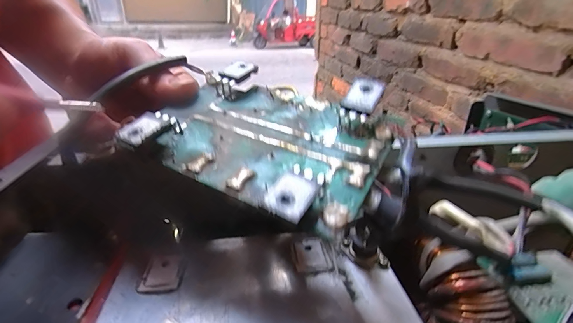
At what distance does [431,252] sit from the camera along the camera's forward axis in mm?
203

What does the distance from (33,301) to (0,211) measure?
0.061 m

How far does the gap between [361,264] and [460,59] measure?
68.0 cm

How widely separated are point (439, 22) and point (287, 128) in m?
0.741

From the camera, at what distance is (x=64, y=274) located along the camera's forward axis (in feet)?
0.492

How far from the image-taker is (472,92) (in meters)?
0.670

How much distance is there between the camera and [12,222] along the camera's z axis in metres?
0.172

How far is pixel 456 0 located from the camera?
672 millimetres

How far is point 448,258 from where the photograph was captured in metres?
0.190

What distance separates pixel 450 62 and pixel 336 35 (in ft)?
2.358

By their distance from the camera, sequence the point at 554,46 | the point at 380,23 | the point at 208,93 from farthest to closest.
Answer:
the point at 380,23 → the point at 554,46 → the point at 208,93

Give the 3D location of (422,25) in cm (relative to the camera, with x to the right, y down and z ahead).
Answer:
(35.0, -35.1, 78.9)

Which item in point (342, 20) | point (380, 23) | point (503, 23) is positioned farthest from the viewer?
point (342, 20)

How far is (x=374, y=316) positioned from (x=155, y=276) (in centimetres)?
11.4

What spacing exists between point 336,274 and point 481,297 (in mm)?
88

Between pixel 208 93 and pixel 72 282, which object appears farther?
pixel 208 93

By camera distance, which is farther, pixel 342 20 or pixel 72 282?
pixel 342 20

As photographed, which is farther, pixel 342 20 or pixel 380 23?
pixel 342 20

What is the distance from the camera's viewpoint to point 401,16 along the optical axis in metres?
0.875

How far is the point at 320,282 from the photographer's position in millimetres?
162

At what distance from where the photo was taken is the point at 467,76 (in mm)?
671

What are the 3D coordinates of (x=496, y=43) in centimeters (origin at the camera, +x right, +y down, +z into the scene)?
(40.1, -22.6, 58.6)

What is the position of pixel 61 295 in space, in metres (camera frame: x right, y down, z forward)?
(-0.103, 0.061, 0.140)
